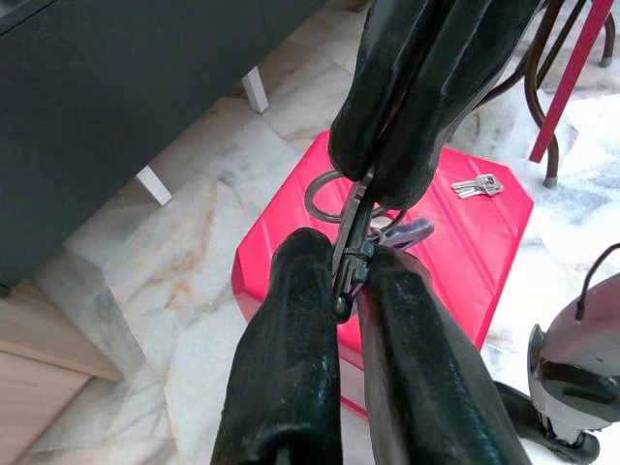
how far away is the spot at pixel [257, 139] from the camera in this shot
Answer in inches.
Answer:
Roughly 43.3 inches
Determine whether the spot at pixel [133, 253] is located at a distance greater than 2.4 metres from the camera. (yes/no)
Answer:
No
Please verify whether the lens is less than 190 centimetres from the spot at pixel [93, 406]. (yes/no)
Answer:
Yes
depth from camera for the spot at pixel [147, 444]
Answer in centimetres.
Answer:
Roughly 75.0 centimetres
